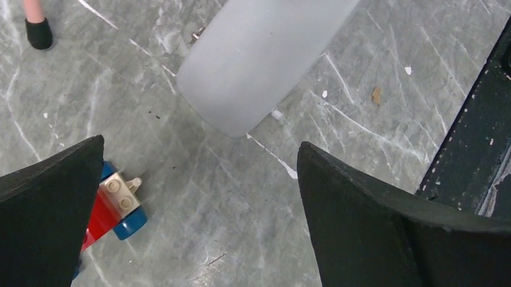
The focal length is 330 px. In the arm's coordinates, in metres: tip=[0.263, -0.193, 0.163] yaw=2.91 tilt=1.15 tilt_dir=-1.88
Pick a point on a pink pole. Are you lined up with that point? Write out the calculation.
Pink pole: at (37, 28)
Where the gripper would land if it went straight down: (179, 168)
Error right in the image ≈ -0.124 m
Error up in the image ≈ 0.111 m
Image right, in the arm's axes = (cos(yaw), sin(yaw)) = (cos(2.91), sin(2.91)) = (-0.973, 0.230)
Image up, in the arm's axes = (-sin(yaw), cos(yaw)) = (-0.230, -0.973)
Move = error right · image right + error up · image up = -0.124 · (-0.973, 0.230) + 0.111 · (-0.230, -0.973) = (0.095, -0.137) m
New position = tip + move = (0.263, -0.193) + (0.095, -0.137) = (0.358, -0.330) m
Length of the move = √(0.095² + (-0.137)²) = 0.167 m
Lined up (within 0.02 m)? 0.167 ≥ 0.02, so no
